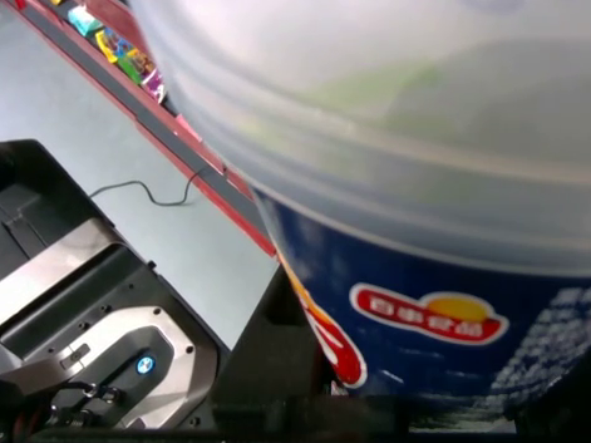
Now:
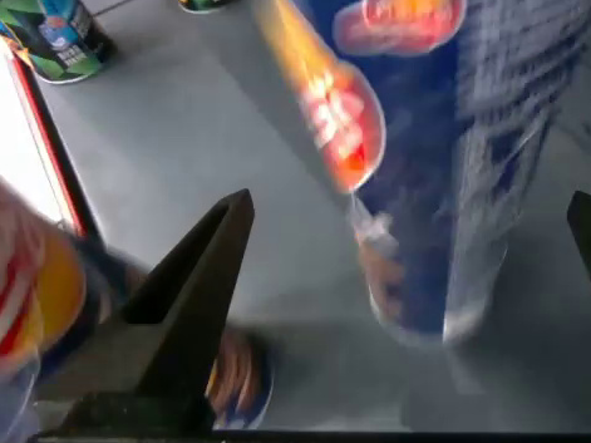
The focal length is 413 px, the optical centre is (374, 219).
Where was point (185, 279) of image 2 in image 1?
on the gripper
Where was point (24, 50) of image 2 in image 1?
out of view
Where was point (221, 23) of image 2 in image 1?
out of view
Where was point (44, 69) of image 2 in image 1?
out of view
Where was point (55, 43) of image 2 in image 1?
out of view
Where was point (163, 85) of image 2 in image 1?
out of view
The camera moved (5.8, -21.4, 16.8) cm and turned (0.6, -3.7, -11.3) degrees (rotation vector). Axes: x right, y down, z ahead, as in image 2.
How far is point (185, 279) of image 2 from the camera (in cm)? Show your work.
Match in image 1: it moves with the camera, so can't triangulate
Depth ≈ 8.8 cm
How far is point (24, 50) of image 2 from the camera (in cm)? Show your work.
Match in image 1: out of view, so can't triangulate
Depth ≈ 31.7 cm
